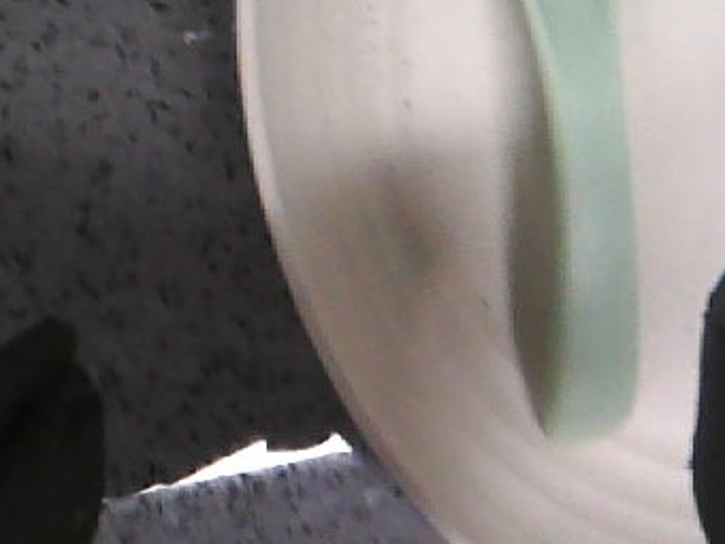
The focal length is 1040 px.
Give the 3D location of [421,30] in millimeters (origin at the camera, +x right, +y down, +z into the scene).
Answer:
(11, -44, 189)

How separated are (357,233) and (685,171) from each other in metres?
0.073

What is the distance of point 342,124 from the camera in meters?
0.175

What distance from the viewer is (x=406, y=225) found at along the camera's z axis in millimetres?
191

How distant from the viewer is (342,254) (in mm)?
177

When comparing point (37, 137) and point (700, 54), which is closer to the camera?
point (37, 137)

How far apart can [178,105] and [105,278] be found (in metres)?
0.032

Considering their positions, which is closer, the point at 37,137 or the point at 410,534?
the point at 37,137

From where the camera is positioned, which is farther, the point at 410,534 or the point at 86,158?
the point at 410,534

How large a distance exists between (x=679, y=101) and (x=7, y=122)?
12.7 centimetres

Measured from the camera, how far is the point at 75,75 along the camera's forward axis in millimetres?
176

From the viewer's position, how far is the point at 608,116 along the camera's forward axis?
191 millimetres

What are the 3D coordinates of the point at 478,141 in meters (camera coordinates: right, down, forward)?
(0.022, -0.025, 0.196)

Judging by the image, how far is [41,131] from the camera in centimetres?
17.5

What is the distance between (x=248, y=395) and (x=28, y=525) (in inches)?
3.62

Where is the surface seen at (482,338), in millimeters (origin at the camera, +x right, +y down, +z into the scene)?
(23, 12, 197)

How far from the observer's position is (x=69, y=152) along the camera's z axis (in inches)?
6.95

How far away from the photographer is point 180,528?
0.188 m

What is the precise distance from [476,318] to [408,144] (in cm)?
3.5

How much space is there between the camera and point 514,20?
0.197 metres

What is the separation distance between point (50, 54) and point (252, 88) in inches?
1.63
